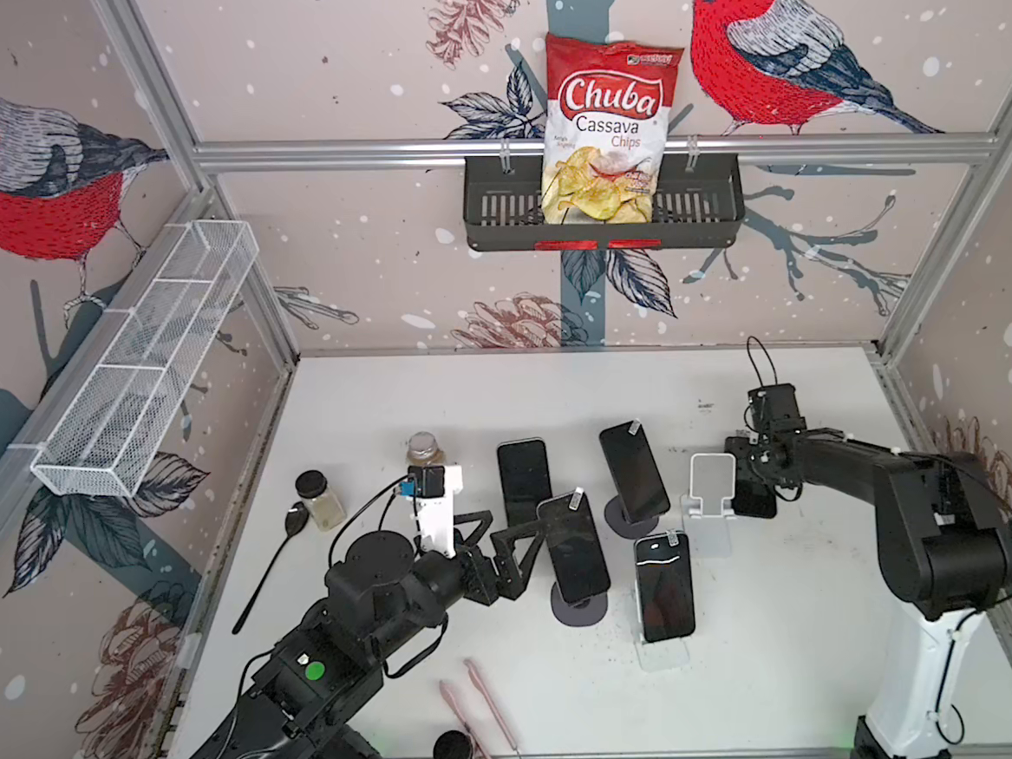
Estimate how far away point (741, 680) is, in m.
0.839
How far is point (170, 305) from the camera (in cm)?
86.7
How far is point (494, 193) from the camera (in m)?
0.960
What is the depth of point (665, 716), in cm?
82.0
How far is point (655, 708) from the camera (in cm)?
82.6
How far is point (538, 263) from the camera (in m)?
1.140
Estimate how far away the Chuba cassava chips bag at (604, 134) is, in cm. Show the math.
True span ≈ 16.7 cm
Edge pixels: (544, 128), (665, 139)
Span in the image = √((665 - 544)² + (139 - 128)²) = 121 px
Focal length ≈ 630 px
Depth = focal length × true span / span in the image = 630 × 16.7 / 121 = 87.0 cm
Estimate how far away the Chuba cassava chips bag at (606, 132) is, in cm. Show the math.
True span ≈ 23.5 cm
Edge pixels: (597, 223), (614, 41)
Span in the image = √((614 - 597)² + (223 - 41)²) = 183 px
Depth = focal length × true span / span in the image = 630 × 23.5 / 183 = 80.9 cm
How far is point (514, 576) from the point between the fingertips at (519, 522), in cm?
9.5
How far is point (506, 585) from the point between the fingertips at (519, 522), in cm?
9.8
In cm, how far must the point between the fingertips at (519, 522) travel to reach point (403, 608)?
18.8
